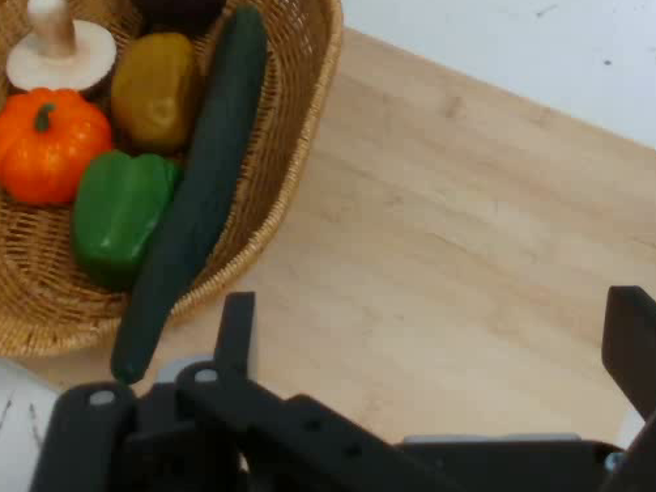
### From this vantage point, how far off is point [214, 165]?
The distance between the lens and point [214, 165] is 48.9 cm.

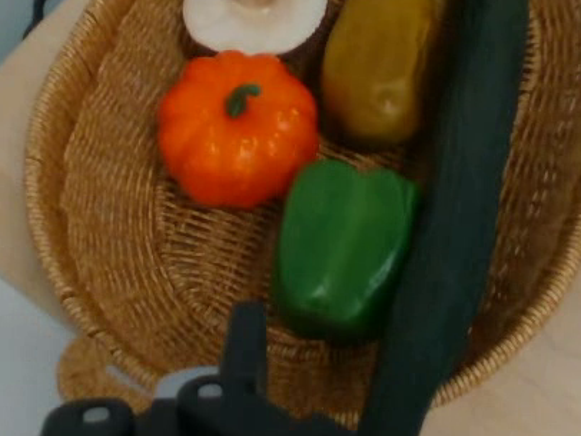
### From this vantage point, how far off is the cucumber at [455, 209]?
The distance between the lens and the cucumber at [455, 209] is 38.2 cm.

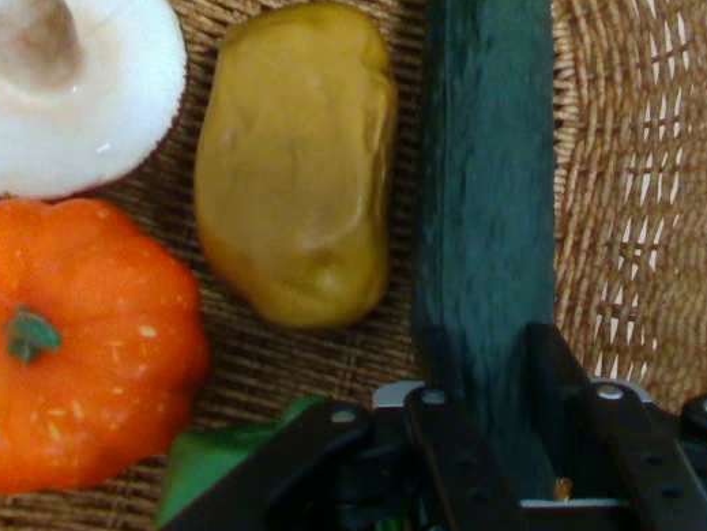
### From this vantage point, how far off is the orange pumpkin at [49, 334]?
The distance between the lens and the orange pumpkin at [49, 334] is 18.8 cm.

